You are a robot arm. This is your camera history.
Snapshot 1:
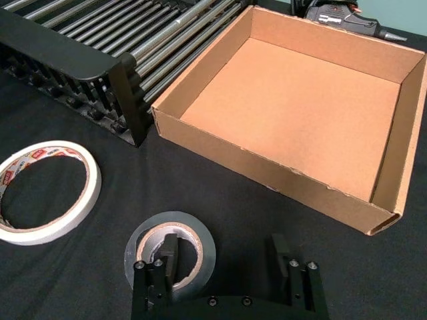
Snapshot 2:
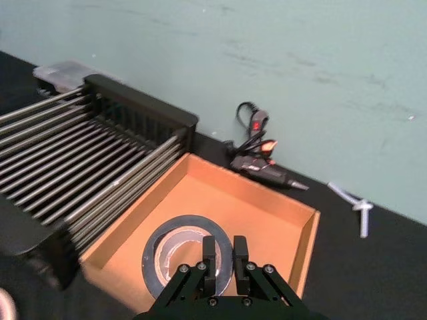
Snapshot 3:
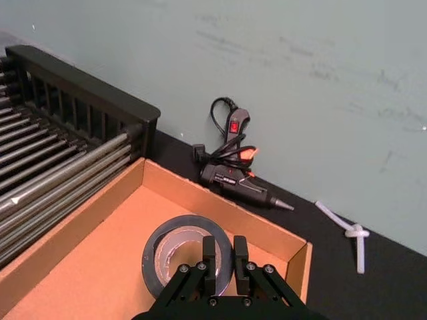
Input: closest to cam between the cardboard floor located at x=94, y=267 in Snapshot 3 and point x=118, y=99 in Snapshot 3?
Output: cardboard floor located at x=94, y=267 in Snapshot 3
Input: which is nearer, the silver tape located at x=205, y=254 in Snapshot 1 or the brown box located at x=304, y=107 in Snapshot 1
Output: silver tape
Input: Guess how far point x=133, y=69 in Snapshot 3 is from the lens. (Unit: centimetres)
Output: 38.4
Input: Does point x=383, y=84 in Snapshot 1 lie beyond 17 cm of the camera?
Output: yes
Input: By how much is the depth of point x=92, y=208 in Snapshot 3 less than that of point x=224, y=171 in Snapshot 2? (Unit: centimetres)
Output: 14.0
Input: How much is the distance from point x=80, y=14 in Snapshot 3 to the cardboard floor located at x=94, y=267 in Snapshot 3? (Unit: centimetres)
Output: 35.4
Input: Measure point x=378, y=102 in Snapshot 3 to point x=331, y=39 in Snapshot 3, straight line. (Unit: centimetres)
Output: 8.2
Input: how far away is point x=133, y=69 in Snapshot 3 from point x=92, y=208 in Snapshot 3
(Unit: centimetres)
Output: 23.2
